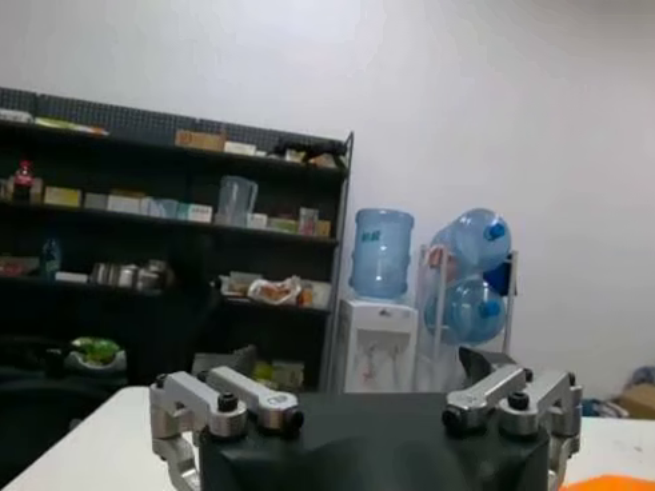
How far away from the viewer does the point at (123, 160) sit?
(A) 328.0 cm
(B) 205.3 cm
(B)
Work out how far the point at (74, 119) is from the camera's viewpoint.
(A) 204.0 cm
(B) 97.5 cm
(A)
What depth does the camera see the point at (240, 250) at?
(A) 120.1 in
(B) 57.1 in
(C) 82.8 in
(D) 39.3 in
(C)
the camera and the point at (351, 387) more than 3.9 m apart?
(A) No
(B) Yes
(A)
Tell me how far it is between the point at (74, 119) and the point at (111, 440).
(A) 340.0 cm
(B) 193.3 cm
(B)
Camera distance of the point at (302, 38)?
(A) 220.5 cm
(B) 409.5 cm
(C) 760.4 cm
(A)
